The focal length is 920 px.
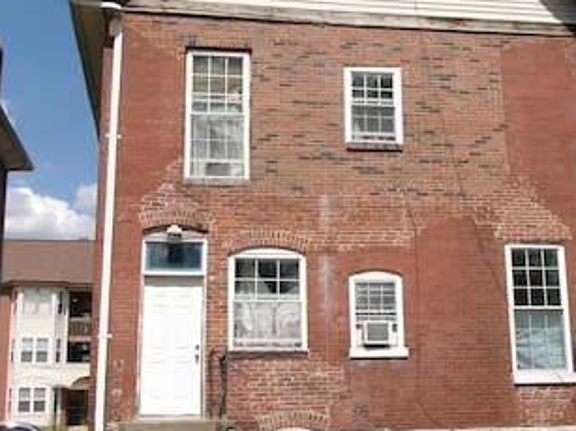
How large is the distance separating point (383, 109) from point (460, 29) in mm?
1959

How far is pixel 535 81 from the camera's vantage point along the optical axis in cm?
1531

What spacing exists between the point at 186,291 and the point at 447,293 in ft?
13.2

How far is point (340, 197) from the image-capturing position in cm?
1445

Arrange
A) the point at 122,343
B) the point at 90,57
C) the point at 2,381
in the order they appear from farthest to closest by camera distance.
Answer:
the point at 2,381, the point at 90,57, the point at 122,343

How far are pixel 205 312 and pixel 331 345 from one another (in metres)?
1.95

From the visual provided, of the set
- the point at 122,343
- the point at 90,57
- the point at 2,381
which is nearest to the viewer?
the point at 122,343

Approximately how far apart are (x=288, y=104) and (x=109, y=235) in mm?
3438

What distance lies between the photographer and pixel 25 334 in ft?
148

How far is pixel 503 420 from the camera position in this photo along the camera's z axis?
46.2 ft

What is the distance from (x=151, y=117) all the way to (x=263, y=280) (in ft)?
9.97

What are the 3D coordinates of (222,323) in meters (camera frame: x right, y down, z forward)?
(-0.96, 1.60, 13.87)

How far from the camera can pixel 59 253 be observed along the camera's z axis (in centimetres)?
4827

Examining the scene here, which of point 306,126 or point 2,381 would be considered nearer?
point 306,126

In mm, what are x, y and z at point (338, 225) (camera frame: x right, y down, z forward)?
(793, 157, 14362)

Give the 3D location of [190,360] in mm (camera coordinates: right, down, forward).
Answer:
(-1421, 2132, 13784)

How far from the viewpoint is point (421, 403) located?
13989 millimetres

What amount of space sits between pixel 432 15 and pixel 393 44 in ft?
2.79

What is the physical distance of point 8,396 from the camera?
148 feet

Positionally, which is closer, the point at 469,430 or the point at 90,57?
the point at 469,430

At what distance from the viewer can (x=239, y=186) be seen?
47.0 feet

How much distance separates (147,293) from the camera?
1394cm

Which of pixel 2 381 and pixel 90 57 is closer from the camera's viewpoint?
pixel 90 57
